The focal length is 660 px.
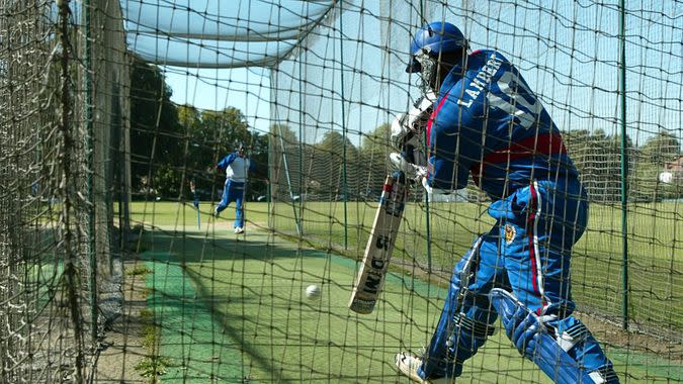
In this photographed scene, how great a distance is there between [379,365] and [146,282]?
11.6 ft

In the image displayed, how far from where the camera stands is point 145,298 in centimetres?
600

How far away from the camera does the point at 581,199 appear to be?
10.3 ft

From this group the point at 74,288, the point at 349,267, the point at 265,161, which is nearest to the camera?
the point at 74,288

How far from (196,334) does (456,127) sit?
8.94ft

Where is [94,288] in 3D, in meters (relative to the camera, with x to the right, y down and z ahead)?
(-1.06, 0.42, 2.81)

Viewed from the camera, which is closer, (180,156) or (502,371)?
(180,156)

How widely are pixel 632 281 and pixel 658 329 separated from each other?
67 cm

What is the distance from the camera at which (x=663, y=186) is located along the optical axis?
216 inches

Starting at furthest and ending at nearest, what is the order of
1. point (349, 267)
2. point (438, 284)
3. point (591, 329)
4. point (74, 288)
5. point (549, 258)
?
point (349, 267) → point (438, 284) → point (591, 329) → point (549, 258) → point (74, 288)

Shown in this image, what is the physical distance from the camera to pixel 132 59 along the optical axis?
3.15 metres

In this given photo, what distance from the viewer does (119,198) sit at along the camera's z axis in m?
6.70

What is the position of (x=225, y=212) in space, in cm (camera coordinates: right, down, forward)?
(-307, 55, 1728)

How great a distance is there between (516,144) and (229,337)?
8.65ft

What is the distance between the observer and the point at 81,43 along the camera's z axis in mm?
3988

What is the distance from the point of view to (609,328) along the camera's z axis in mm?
5562

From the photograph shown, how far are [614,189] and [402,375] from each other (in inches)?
113

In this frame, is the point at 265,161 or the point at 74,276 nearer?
the point at 74,276

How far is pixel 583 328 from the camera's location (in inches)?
114

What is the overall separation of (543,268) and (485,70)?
0.97 m

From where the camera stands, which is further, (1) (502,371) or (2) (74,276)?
(1) (502,371)

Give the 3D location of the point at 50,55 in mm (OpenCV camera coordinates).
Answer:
(-1121, -527, 2520)

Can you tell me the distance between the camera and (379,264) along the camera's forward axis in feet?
11.7
